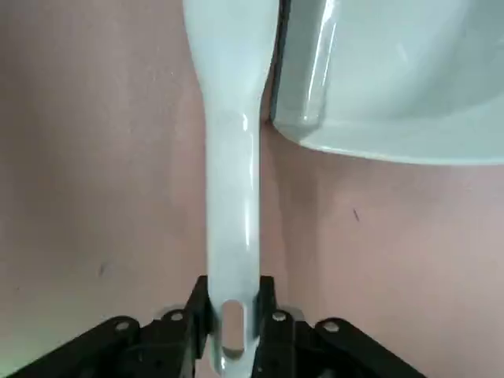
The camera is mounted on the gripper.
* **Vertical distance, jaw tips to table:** 6 cm.
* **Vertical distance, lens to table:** 18 cm.
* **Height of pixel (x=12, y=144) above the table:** 0 cm.
